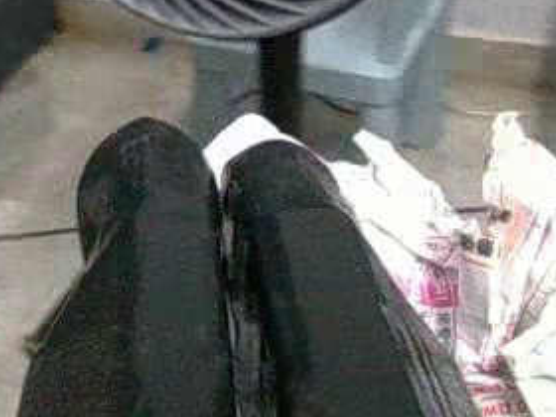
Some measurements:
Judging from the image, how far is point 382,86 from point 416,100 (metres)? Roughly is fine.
Estimated: 0.27 metres.
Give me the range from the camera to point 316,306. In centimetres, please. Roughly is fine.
I'd say 7 centimetres.
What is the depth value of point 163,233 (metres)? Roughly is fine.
Maybe 0.07 metres.
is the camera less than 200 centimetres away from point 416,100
yes
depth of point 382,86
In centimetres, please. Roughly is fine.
93 centimetres.
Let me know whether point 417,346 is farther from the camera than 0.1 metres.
no
